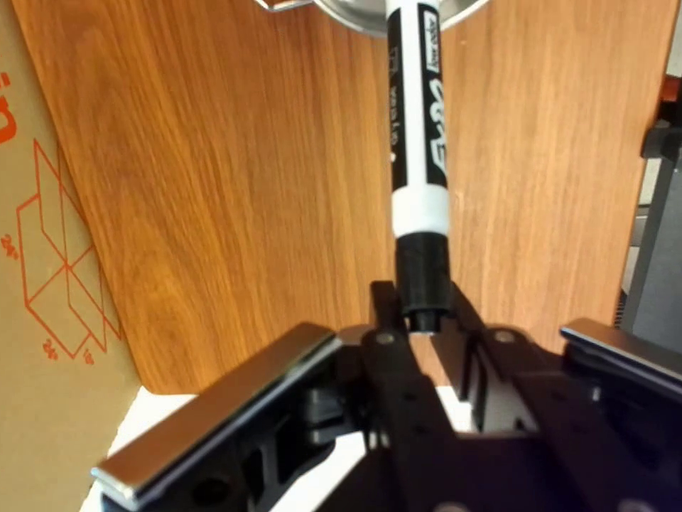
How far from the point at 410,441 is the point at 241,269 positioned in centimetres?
27.7

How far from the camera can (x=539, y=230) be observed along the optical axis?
326 millimetres

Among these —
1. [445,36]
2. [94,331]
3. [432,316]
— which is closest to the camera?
[432,316]

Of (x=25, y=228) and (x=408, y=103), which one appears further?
(x=25, y=228)

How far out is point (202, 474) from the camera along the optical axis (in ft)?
0.286

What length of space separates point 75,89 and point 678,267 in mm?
400

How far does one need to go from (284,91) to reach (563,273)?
20.9 cm

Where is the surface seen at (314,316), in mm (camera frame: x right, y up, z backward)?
(-19, -42, -364)

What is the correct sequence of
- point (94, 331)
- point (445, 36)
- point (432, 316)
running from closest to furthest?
point (432, 316), point (445, 36), point (94, 331)

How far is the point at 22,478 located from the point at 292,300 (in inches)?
7.23

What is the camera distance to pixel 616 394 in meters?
0.120

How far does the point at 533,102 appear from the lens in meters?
0.291

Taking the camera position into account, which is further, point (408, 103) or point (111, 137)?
point (111, 137)

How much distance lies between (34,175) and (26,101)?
0.042m

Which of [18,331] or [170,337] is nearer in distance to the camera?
[18,331]

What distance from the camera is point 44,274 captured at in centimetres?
30.2

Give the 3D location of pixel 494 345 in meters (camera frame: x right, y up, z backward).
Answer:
(0.037, -0.021, -0.125)

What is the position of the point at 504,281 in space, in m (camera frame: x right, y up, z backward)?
(0.107, -0.017, -0.344)

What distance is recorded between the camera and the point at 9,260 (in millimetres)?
276

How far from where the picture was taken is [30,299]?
28.9 centimetres

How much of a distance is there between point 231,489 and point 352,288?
0.266 metres

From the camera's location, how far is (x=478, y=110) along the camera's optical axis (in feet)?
0.963

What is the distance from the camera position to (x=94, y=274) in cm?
35.4
